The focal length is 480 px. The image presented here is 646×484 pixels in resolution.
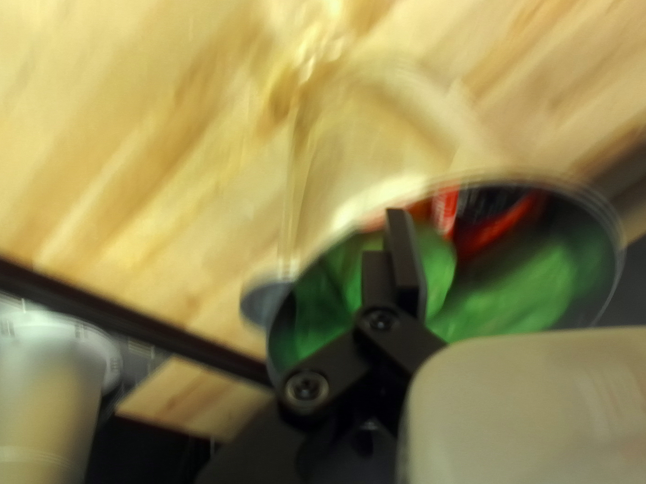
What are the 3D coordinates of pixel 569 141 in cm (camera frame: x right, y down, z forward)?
(20.6, -8.4, 38.8)

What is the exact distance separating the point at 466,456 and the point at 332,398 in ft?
0.112

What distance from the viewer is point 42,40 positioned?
11.10 inches

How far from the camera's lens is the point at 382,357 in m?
0.096

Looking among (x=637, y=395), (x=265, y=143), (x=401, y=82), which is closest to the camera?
(x=637, y=395)

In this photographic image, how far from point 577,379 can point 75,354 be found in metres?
0.445

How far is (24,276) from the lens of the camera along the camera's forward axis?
1.277 feet

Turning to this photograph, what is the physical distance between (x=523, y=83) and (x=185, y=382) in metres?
0.442

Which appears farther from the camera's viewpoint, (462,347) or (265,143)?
(265,143)

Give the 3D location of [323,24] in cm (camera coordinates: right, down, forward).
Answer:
(0.1, -13.6, 29.8)

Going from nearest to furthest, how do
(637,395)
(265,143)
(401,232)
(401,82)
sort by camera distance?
(637,395) < (401,232) < (401,82) < (265,143)

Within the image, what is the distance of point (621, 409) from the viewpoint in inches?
2.53

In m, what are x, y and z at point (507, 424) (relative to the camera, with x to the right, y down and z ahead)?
(0.025, 0.025, 0.065)

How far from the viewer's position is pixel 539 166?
0.402m

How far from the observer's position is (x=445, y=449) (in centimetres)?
6.3

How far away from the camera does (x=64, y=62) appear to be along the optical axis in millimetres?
292

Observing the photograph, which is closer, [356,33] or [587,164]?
[356,33]

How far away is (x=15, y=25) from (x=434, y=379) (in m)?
0.313

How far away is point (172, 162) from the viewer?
34.7 centimetres

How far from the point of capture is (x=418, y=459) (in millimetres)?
65

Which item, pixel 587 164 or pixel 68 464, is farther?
pixel 587 164

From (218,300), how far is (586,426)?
0.412m

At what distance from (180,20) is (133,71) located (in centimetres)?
4.5
